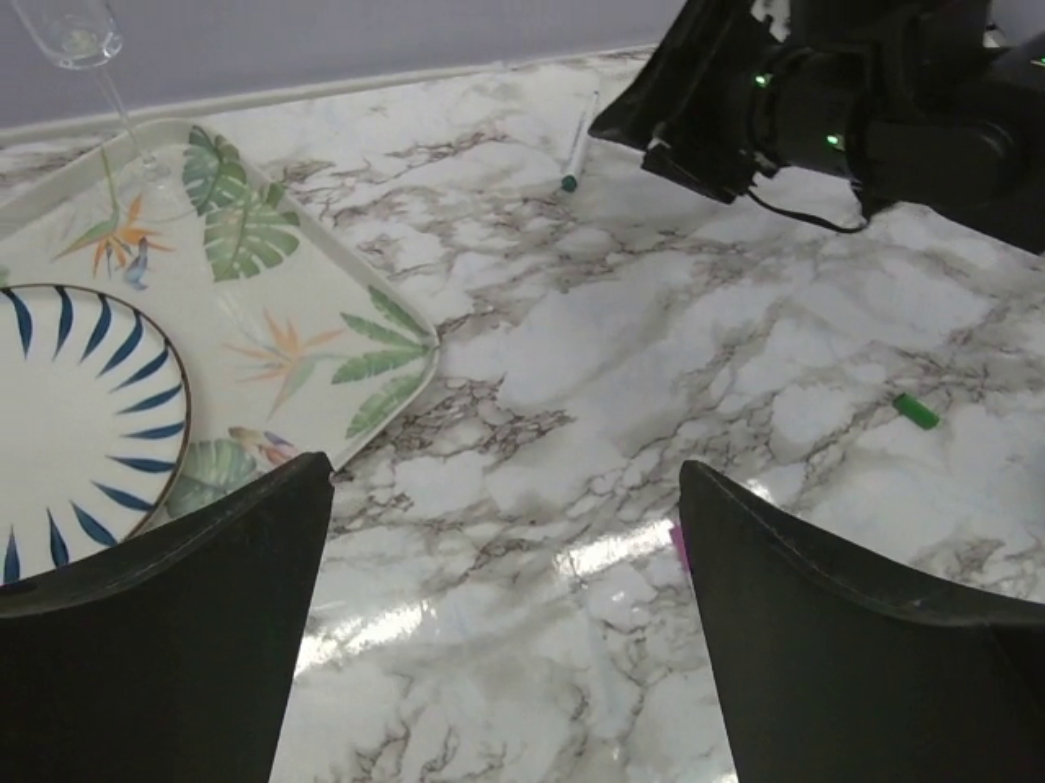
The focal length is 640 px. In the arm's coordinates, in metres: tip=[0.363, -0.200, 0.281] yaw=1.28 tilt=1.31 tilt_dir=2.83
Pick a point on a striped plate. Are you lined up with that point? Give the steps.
Striped plate: at (92, 376)
Spot straight below the gripper: (474, 611)
Gap right in the image: about -0.247 m
Gap up in the image: about 0.135 m
Image right, in the arm's axes = (cos(yaw), sin(yaw)) = (cos(1.28), sin(1.28)) = (0.287, 0.958)
Image up, in the arm's axes = (-sin(yaw), cos(yaw)) = (-0.958, 0.287)
Move = gap right * image right + gap up * image up = -0.247 * (0.287, 0.958) + 0.135 * (-0.958, 0.287) = (-0.200, -0.198) m
New position = tip + move = (0.363, -0.200) + (-0.200, -0.198) = (0.163, -0.398) m
Distance to move = sqrt((-0.200)^2 + (-0.198)^2) = 0.281 m
Lined up (within 0.02 m)? 0.281 >= 0.02, so no
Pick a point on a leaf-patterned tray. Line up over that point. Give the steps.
Leaf-patterned tray: at (302, 349)
Spot straight below the gripper: (474, 611)
Gap right in the image: about -0.123 m
Gap up in the image: about 0.167 m
Image right, in the arm's axes = (cos(yaw), sin(yaw)) = (cos(1.28), sin(1.28)) = (0.287, 0.958)
Image up, in the arm's axes = (-sin(yaw), cos(yaw)) = (-0.958, 0.287)
Move = gap right * image right + gap up * image up = -0.123 * (0.287, 0.958) + 0.167 * (-0.958, 0.287) = (-0.195, -0.070) m
New position = tip + move = (0.363, -0.200) + (-0.195, -0.070) = (0.168, -0.270) m
Distance to move = sqrt((-0.195)^2 + (-0.070)^2) = 0.207 m
Lined up to begin with (within 0.02 m)? 0.207 >= 0.02, so no
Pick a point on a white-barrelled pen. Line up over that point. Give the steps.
White-barrelled pen: at (578, 154)
Spot straight below the gripper: (474, 611)
Gap right in the image: about 0.073 m
Gap up in the image: about 0.360 m
Image right, in the arm's axes = (cos(yaw), sin(yaw)) = (cos(1.28), sin(1.28)) = (0.287, 0.958)
Image up, in the arm's axes = (-sin(yaw), cos(yaw)) = (-0.958, 0.287)
Move = gap right * image right + gap up * image up = 0.073 * (0.287, 0.958) + 0.360 * (-0.958, 0.287) = (-0.324, 0.173) m
New position = tip + move = (0.363, -0.200) + (-0.324, 0.173) = (0.039, -0.027) m
Distance to move = sqrt((-0.324)^2 + 0.173^2) = 0.367 m
Lined up to begin with (within 0.02 m)? 0.367 >= 0.02, so no
